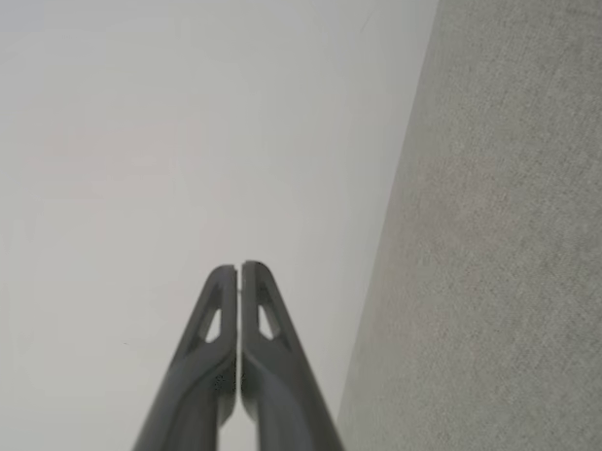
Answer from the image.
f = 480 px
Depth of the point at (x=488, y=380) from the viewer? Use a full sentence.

Along the camera's viewing axis, the point at (x=488, y=380) is 10.5 inches out.

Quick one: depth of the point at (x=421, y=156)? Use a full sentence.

From where the picture was taken, the point at (x=421, y=156) is about 14.4 inches away.

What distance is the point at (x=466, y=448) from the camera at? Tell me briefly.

The point at (x=466, y=448) is at a depth of 11.4 inches.

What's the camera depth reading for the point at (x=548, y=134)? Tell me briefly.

The depth at the point at (x=548, y=134) is 8.8 inches.

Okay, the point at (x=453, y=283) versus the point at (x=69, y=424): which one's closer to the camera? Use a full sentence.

In this photo, of the point at (x=453, y=283) and the point at (x=69, y=424), the one closer to the camera is the point at (x=453, y=283).

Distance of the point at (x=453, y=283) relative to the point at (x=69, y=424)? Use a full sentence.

The 3D distance between the point at (x=69, y=424) and the point at (x=453, y=283) comes to 24.2 inches.

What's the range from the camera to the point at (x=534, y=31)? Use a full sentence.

Seen from the camera, the point at (x=534, y=31) lies at a depth of 9.3 inches.

